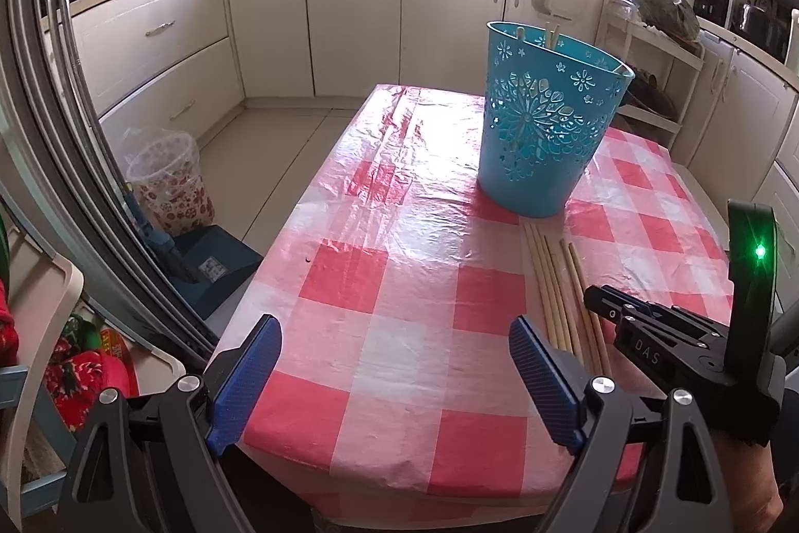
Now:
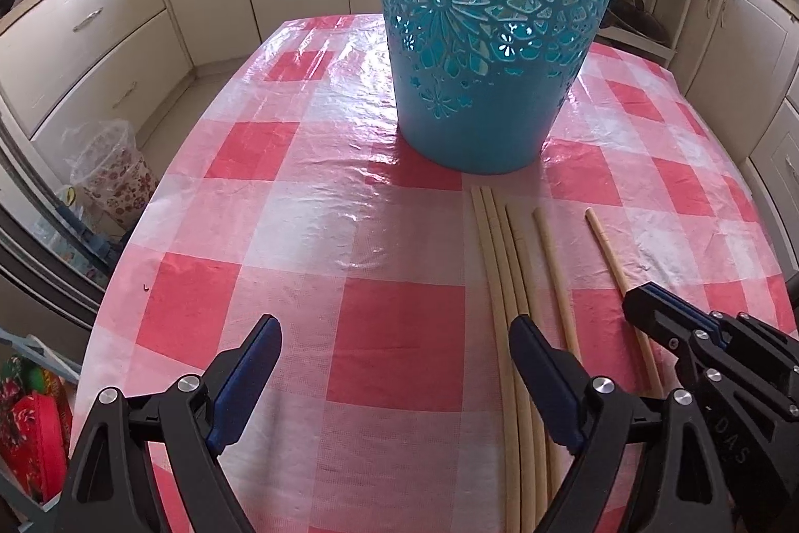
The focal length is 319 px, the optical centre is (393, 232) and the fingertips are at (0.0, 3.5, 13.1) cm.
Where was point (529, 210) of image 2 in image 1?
[558, 240]
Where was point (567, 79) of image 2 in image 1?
[584, 164]
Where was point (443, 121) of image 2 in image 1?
[514, 183]
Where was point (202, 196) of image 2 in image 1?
[347, 206]
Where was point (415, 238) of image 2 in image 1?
[496, 248]
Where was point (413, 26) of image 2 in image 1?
[508, 127]
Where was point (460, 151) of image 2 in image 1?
[521, 201]
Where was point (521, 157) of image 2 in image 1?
[553, 209]
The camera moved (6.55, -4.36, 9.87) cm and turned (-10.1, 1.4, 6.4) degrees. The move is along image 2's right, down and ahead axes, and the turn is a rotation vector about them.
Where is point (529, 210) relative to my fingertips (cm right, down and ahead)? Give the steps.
In image 1: (558, 240)
Lens distortion: noticeable, but triangulation still works here
With the camera's turn undone = (558, 240) rotated by (10.1, -1.4, -6.4) degrees = (548, 166)
Shift in y = 166 - 210 = -44 px
Pixels from centre = 166 - 232 = -66 px
Depth = (focal length * move down - pixels from centre * move ahead) / shift = (319 * (-4.36) - (-66) * 9.87) / (-44) = (-1390.84 - (-651.42)) / (-44) = -739.42 / (-44) = 16.8 cm
Right of the camera: about 7.7 cm
Down from the camera: about -1.2 cm
From the fingertips = (right, down, depth) - fingertips = (7.7, -1.2, 16.8) - (0.0, 3.5, 13.1) = (7.7, -4.7, 3.7) cm
Would the fingertips close on that exact spot? no
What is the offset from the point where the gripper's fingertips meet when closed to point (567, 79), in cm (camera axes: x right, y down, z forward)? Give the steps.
In image 1: (584, 164)
Lens distortion: too large to triangulate
Depth: about 12.5 cm
Right of the camera: about 8.4 cm
Down from the camera: about -7.4 cm
From the fingertips = (right, down, depth) - fingertips = (8.4, -7.4, 12.5) - (0.0, 3.5, 13.1) = (8.4, -10.9, -0.6) cm
Would the fingertips close on that exact spot? no
